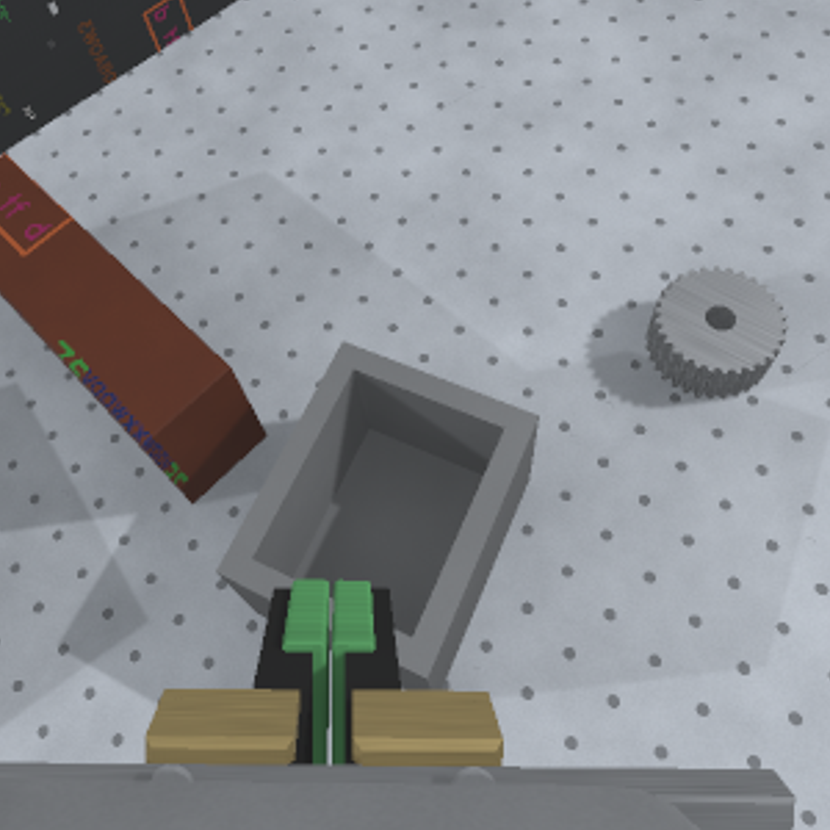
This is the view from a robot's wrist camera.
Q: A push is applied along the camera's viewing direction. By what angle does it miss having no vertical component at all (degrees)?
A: 66 degrees
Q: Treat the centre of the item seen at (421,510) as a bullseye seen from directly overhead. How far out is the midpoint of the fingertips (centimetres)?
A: 5.8 cm
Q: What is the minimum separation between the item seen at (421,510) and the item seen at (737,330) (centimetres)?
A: 6.4 cm
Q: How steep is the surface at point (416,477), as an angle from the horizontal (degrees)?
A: 0 degrees
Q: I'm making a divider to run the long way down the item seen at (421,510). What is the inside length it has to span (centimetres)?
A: 6.7 cm
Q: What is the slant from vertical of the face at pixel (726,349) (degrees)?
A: 90 degrees
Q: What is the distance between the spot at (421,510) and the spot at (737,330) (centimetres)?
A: 12.7 cm
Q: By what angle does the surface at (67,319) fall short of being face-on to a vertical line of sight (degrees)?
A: 0 degrees
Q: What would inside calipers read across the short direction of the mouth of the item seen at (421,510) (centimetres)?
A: 5.1 cm
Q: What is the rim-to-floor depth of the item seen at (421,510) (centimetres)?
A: 4.8 cm
